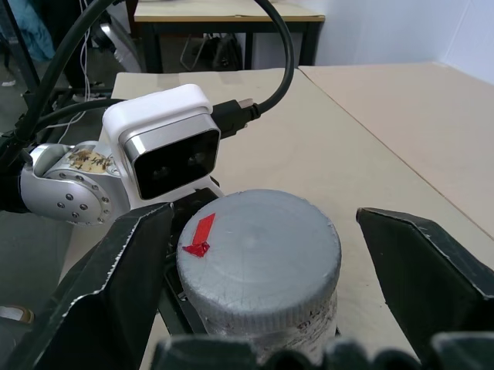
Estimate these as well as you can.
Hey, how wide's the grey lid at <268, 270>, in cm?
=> approx. 4.6cm
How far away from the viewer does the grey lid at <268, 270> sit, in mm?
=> approx. 83mm
